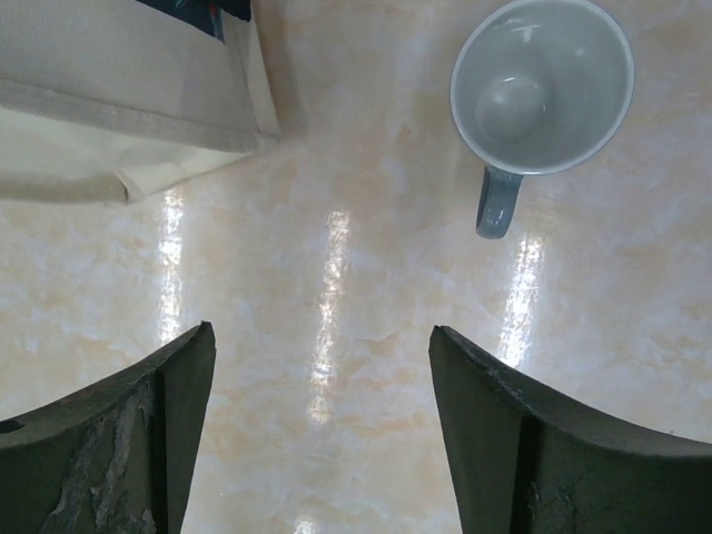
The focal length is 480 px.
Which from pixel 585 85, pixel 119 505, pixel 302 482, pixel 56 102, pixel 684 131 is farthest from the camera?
pixel 302 482

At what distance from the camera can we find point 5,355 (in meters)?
0.370

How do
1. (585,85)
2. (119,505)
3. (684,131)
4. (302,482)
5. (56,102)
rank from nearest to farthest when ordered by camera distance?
(119,505)
(56,102)
(585,85)
(684,131)
(302,482)

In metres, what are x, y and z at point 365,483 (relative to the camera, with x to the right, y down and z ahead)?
(0.006, 0.150, 0.331)

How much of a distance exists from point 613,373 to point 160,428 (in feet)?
0.899

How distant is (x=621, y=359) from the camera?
28.9 centimetres

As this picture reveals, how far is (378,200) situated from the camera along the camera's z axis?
0.298m

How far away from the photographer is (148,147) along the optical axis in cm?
25.2

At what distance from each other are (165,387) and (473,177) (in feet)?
0.753

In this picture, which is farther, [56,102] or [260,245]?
[260,245]

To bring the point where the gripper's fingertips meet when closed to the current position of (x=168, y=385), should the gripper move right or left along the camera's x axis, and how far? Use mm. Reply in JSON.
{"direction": "left", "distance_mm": 30}

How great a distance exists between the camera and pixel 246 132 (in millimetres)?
263

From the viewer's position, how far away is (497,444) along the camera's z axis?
0.303 ft

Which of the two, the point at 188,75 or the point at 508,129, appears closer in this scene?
the point at 188,75

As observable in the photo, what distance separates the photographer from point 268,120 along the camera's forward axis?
0.890ft

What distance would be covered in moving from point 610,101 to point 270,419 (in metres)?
0.276

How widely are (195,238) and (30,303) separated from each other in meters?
0.152

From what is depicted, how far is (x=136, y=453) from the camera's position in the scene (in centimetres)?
8.7

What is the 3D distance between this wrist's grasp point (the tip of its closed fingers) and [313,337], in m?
0.175

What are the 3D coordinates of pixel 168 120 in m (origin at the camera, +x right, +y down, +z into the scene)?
(-0.088, -0.068, 0.221)

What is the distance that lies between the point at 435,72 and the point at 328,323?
166 millimetres

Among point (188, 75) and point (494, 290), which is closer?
point (188, 75)

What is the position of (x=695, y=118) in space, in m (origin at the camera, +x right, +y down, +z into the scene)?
(0.181, -0.079, 0.262)

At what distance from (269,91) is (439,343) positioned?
193 mm

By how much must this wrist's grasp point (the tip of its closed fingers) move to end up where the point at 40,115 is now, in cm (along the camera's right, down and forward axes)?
(-11.0, -7.9, 2.8)

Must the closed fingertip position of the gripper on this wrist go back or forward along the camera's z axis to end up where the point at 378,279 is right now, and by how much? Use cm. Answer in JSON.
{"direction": "forward", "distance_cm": 15.8}

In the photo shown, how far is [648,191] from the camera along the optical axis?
27.2cm
